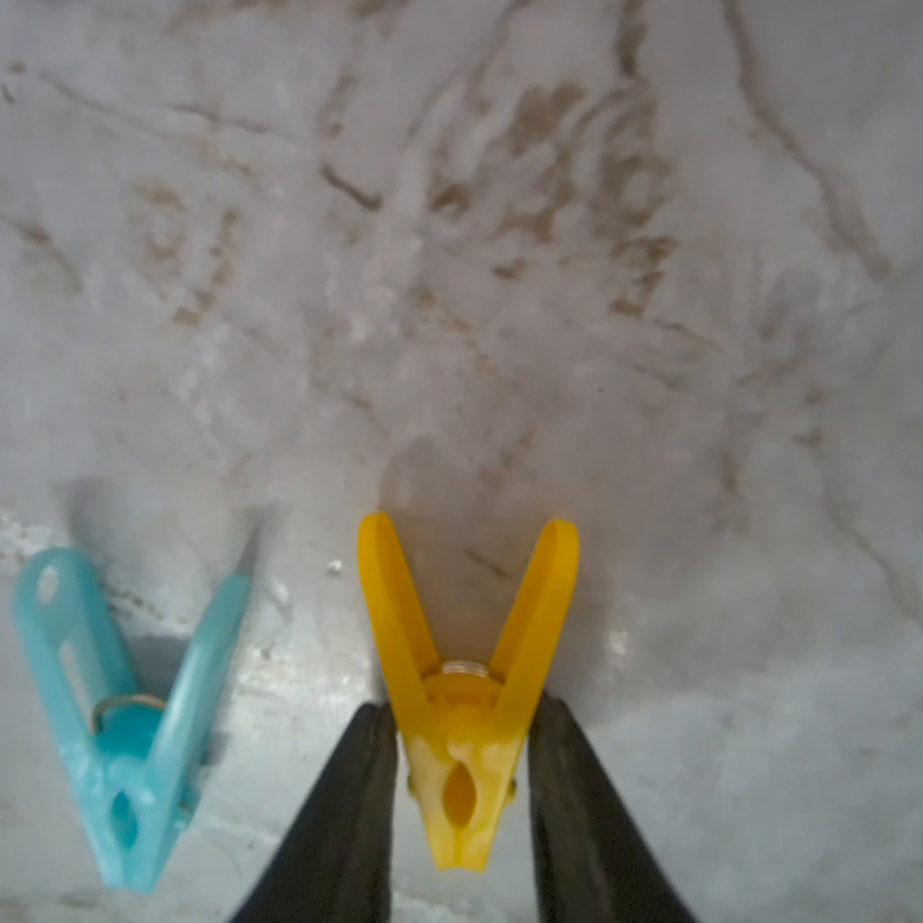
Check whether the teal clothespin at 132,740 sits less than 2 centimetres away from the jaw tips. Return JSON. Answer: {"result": false}
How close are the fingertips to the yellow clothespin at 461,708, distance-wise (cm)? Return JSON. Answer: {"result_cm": 1.3}
